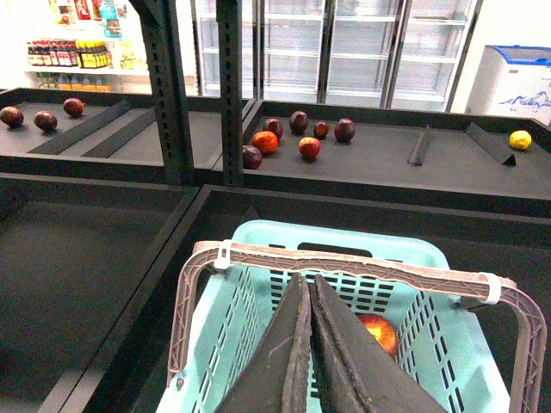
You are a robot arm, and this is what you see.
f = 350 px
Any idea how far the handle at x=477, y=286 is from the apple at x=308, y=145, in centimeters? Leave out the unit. 96.2
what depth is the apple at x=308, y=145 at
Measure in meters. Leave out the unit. 1.176
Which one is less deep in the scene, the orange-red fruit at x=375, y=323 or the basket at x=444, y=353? basket
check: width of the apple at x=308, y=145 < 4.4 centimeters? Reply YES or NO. NO
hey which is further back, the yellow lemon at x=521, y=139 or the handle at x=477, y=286 yellow lemon
